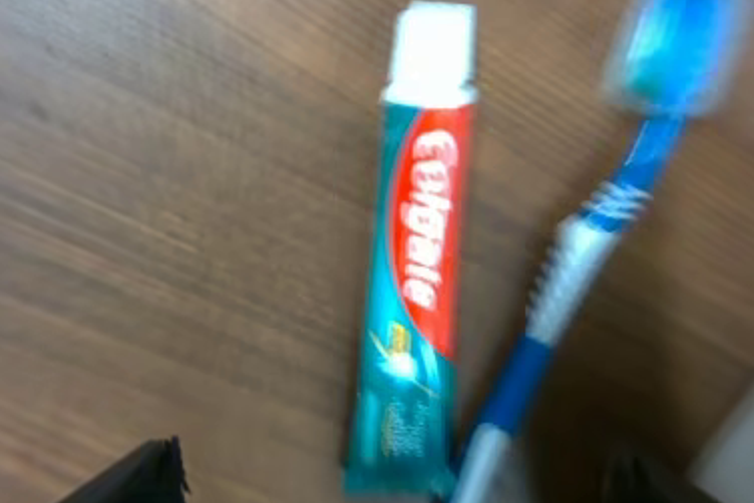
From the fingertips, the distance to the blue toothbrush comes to 13.5cm.
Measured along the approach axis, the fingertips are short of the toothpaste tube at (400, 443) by 7.7cm.
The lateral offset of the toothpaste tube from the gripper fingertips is 0.1cm right.
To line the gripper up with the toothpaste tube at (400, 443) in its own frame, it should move 0.1cm right and 6.7cm down.
